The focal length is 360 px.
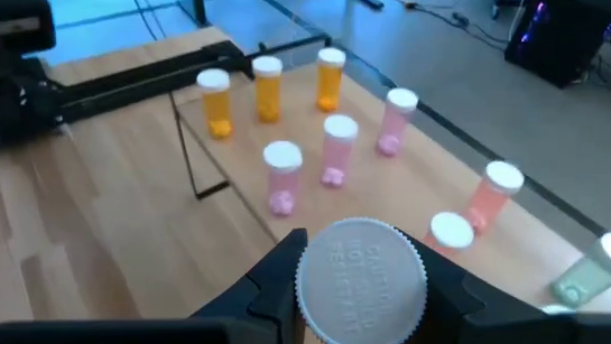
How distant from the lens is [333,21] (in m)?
2.668

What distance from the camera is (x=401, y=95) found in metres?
0.312

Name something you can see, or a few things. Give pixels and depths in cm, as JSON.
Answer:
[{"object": "white-capped medicine bottle", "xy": [362, 281], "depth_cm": 7.0}]

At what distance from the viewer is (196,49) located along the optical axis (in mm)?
736

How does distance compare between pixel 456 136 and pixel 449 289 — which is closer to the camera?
pixel 449 289

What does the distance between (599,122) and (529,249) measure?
2.340m

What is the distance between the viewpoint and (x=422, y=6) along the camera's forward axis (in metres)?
2.940

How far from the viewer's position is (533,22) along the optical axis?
2274mm

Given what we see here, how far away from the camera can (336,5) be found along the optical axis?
2.881 metres

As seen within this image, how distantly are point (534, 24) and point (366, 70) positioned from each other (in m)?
1.118

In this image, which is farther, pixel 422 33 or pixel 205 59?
pixel 422 33

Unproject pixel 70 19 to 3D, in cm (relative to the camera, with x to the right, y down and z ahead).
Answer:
(-157.3, -101.8, 246.6)

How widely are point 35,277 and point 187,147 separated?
24.6cm

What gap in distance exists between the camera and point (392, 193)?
1.037 ft

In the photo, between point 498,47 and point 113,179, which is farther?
point 498,47

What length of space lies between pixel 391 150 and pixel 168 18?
265.6cm

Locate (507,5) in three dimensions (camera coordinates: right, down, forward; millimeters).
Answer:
(1653, -1368, 2936)

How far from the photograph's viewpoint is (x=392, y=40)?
253.9 cm
